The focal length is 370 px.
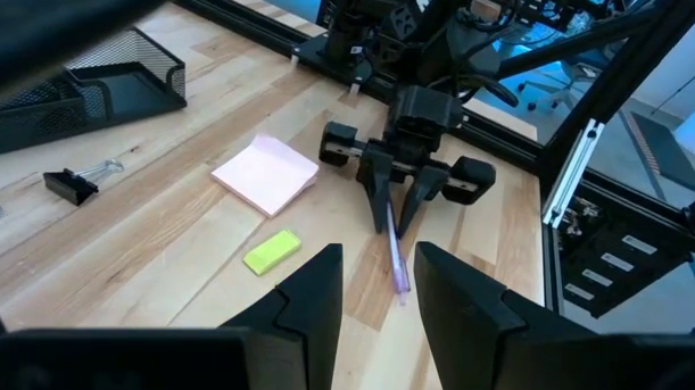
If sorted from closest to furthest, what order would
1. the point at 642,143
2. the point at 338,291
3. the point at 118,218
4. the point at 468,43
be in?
the point at 338,291 < the point at 118,218 < the point at 468,43 < the point at 642,143

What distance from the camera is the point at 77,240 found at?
0.883 ft

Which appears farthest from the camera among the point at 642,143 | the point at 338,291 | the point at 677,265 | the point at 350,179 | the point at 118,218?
the point at 642,143

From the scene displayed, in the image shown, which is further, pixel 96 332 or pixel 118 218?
pixel 118 218

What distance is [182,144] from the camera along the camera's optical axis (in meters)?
0.377

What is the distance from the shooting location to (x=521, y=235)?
432mm

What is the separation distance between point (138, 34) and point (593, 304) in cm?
78.0

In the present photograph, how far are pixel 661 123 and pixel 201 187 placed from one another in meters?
5.135

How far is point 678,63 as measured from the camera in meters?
3.660

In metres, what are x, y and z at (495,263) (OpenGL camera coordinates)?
(0.155, -0.072, -0.384)

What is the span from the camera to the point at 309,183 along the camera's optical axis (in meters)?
0.381

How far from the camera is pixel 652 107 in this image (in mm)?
3930

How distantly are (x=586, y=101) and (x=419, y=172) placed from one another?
0.270 m

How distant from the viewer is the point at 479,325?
6.6cm

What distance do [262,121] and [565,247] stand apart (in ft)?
1.674

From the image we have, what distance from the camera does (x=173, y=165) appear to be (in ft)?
1.154

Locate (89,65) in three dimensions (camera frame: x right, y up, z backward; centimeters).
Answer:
(-28.9, 14.5, -40.9)

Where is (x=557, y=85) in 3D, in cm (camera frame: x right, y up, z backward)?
(193.4, 100.3, -335.8)

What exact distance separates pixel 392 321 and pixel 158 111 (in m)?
0.322

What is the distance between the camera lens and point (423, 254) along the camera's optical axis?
9.7 cm

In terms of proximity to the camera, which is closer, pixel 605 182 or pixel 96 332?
pixel 96 332

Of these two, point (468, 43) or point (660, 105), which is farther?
point (660, 105)

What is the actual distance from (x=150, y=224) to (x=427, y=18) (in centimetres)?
34.3
